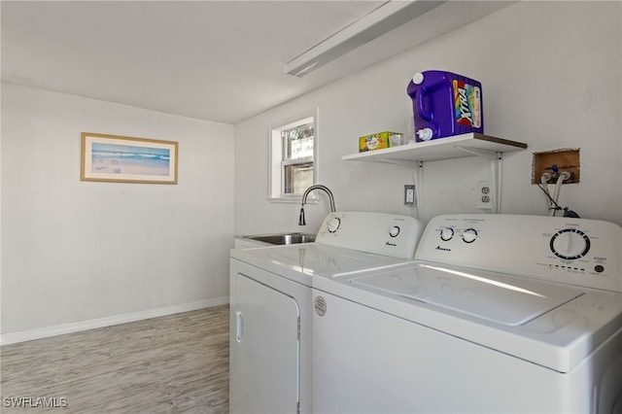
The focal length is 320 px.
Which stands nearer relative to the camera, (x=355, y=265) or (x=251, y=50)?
(x=355, y=265)

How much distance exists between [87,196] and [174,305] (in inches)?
55.6

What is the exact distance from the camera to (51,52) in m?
2.07

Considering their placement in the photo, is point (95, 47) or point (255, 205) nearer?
point (95, 47)

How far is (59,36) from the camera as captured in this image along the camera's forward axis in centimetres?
185

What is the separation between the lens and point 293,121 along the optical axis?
116 inches

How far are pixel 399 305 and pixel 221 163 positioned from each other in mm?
3421

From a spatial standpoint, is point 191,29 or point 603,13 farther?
point 191,29

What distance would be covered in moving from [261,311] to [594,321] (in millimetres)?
1116

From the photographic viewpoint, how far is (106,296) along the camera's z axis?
3154 mm

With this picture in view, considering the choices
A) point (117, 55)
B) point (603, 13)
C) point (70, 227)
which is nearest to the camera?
point (603, 13)

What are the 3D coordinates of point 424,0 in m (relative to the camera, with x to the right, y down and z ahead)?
(0.47, -0.85, 1.34)

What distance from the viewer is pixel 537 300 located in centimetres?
83

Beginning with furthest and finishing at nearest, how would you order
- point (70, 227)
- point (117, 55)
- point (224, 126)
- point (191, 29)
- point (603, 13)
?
point (224, 126)
point (70, 227)
point (117, 55)
point (191, 29)
point (603, 13)

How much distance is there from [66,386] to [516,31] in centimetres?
328

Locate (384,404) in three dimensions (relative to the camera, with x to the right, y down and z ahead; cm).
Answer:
(19, 51, 84)

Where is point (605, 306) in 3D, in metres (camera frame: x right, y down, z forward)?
(0.73, 0.25, 0.80)

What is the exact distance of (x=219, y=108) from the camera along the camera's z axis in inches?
129

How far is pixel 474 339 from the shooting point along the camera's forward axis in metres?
0.67

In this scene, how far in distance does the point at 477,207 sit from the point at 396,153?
0.49 metres

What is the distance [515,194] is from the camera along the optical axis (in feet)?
4.80

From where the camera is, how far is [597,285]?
958mm

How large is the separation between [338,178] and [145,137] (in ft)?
7.25
